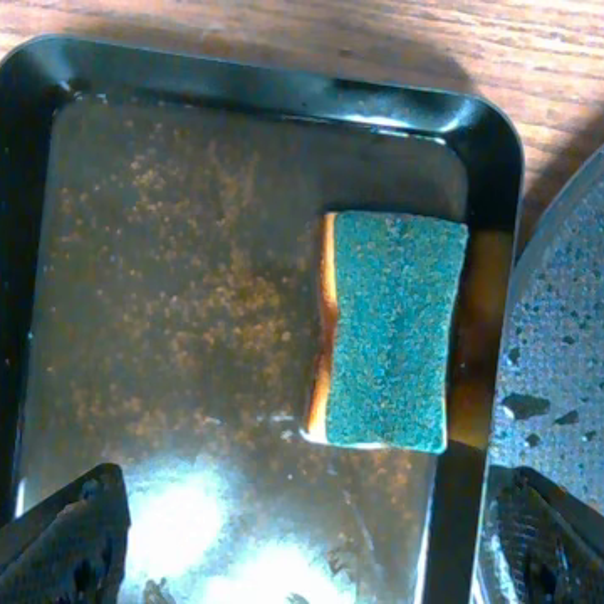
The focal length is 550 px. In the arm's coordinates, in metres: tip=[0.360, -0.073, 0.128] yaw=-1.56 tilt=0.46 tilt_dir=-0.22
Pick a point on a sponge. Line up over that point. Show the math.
Sponge: at (390, 252)
Where the gripper would land: (276, 382)
Offset right in the image ~ 0.041 m
Offset up in the image ~ 0.052 m
Image right, in the arm's axes = (cos(yaw), sin(yaw)) = (cos(-1.56), sin(-1.56)) = (0.011, -1.000)
Image up, in the arm's axes = (-sin(yaw), cos(yaw)) = (1.000, 0.011)
Move = offset right * image right + offset up * image up = 0.041 * (0.011, -1.000) + 0.052 * (1.000, 0.011) = (0.052, -0.040) m
New position = tip + move = (0.360, -0.073) + (0.052, -0.040) = (0.412, -0.113) m
Distance to move = sqrt(0.052**2 + (-0.040)**2) = 0.066 m
Lined up before moving (within 0.02 m)? 0.066 >= 0.02, so no
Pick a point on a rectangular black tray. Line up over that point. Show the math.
Rectangular black tray: at (170, 160)
Where the gripper would land: (276, 382)
Offset right in the image ~ -0.044 m
Offset up in the image ~ 0.089 m
Image right, in the arm's axes = (cos(yaw), sin(yaw)) = (cos(-1.56), sin(-1.56)) = (0.011, -1.000)
Image up, in the arm's axes = (-sin(yaw), cos(yaw)) = (1.000, 0.011)
Move = offset right * image right + offset up * image up = -0.044 * (0.011, -1.000) + 0.089 * (1.000, 0.011) = (0.089, 0.045) m
New position = tip + move = (0.360, -0.073) + (0.089, 0.045) = (0.449, -0.028) m
Distance to move = sqrt(0.089**2 + 0.045**2) = 0.100 m
Lined up before moving (within 0.02 m)? 0.100 >= 0.02, so no
